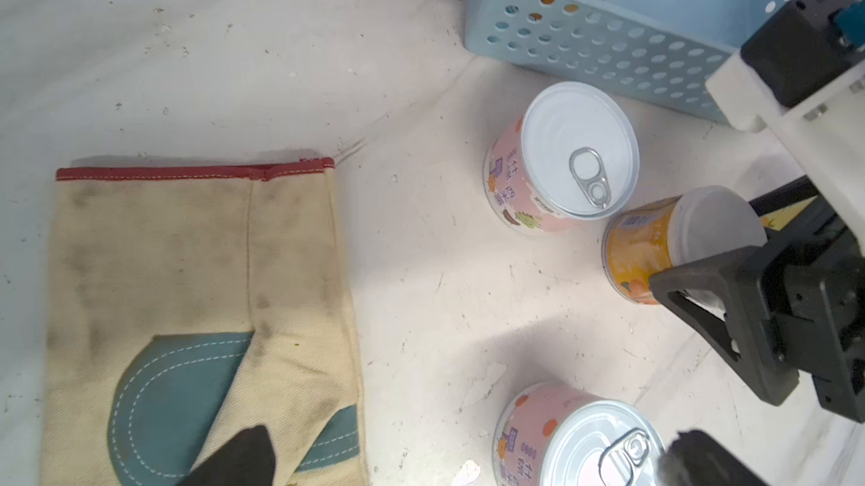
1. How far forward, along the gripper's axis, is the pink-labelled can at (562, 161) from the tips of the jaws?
15.7 centimeters
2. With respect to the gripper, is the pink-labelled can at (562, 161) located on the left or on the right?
right
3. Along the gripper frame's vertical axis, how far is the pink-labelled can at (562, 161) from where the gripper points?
1.1 centimeters up
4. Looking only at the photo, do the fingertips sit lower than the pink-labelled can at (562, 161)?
yes
